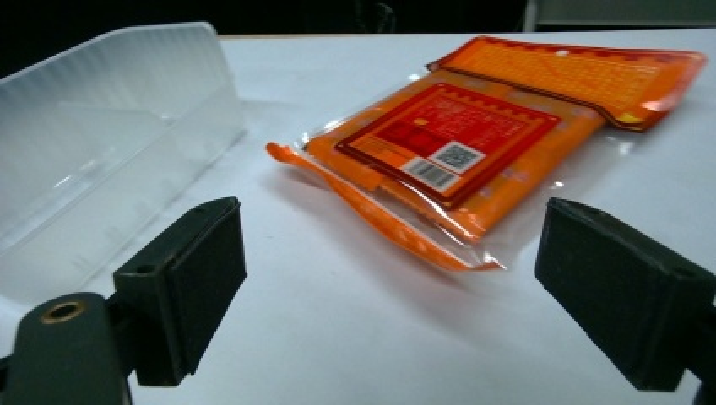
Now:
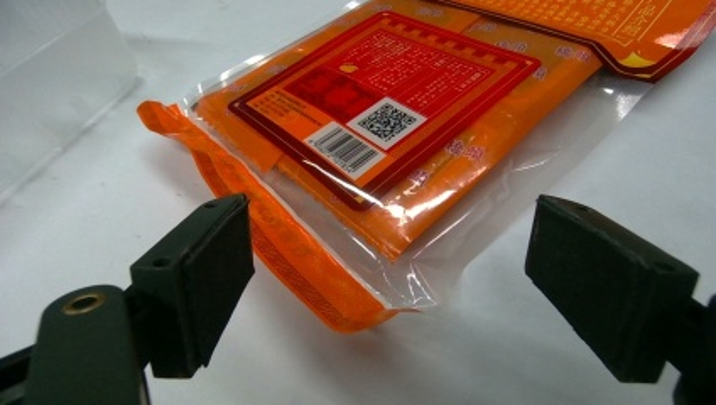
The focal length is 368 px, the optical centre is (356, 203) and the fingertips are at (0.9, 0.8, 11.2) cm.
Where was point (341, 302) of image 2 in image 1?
[443, 266]
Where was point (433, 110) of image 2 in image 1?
[488, 149]
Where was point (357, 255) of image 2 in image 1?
[447, 240]
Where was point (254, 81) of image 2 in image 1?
[349, 130]
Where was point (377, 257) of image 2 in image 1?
[461, 242]
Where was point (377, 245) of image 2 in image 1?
[461, 234]
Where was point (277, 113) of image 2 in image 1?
[374, 151]
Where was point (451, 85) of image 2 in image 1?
[499, 133]
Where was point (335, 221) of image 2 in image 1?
[428, 220]
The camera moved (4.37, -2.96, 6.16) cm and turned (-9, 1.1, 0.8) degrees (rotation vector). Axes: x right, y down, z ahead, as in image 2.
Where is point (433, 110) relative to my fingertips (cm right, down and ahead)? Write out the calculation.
In image 1: (488, 149)
Lens distortion: small
Without the rotation = (488, 149) rotated by (9, -1.1, -0.8) degrees = (484, 87)
Shift in x = 484 - 433 = 51 px
Pixels from centre = 484 - 356 = 128 px
Depth = (focal length × move right - pixels from centre × move ahead) / shift = (368 × 4.37 - 128 × 6.16) / 51 = (1608.16 - 788.48) / 51 = 819.68 / 51 = 16.1 cm
Right of the camera = (x - centre x) × depth / focal length = (433 - 356) × 16.1 / 368 = 3.4 cm
Down from the camera = (y - centre y) × depth / focal length = (110 - 203) × 16.1 / 368 = -4.1 cm
From the fingertips = (right, down, depth) - fingertips = (3.4, -4.1, 16.1) - (0.9, 0.8, 11.2) = (2.5, -4.9, 4.9) cm
Is that point where the fingertips would close? no
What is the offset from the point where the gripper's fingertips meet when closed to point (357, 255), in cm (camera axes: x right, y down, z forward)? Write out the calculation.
In image 1: (447, 240)
Lens distortion: small
Without the rotation = (447, 240) rotated by (9, -1.1, -0.8) degrees = (439, 181)
Shift in x = 439 - 357 = 82 px
Pixels from centre = 439 - 356 = 83 px
Depth = (focal length × move right - pixels from centre × move ahead) / shift = (368 × 4.37 - 83 × 6.16) / 82 = (1608.16 - 511.28) / 82 = 1096.88 / 82 = 13.4 cm
Right of the camera = (x - centre x) × depth / focal length = (357 - 356) × 13.4 / 368 = 0.0 cm
Down from the camera = (y - centre y) × depth / focal length = (255 - 203) × 13.4 / 368 = 1.9 cm
From the fingertips = (right, down, depth) - fingertips = (0.0, 1.9, 13.4) - (0.9, 0.8, 11.2) = (-0.9, 1.1, 2.2) cm
Is that point where the fingertips would close? no
